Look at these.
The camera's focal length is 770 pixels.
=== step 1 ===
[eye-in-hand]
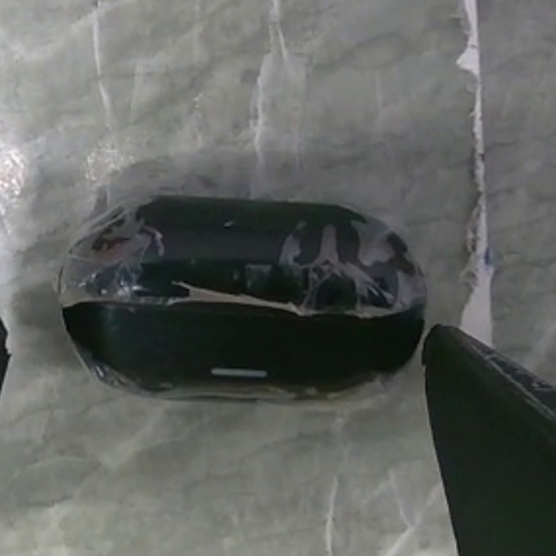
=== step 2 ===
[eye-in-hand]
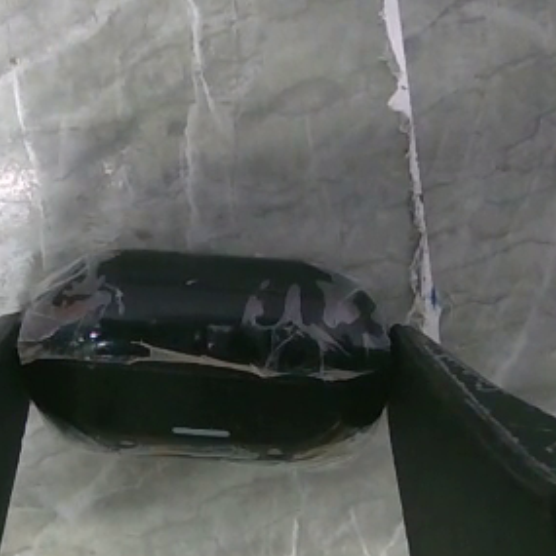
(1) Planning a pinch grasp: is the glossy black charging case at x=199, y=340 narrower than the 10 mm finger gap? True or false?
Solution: false
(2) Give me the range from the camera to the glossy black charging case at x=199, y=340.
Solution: 124 mm
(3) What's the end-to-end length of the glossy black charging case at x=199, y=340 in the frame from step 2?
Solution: 63 mm
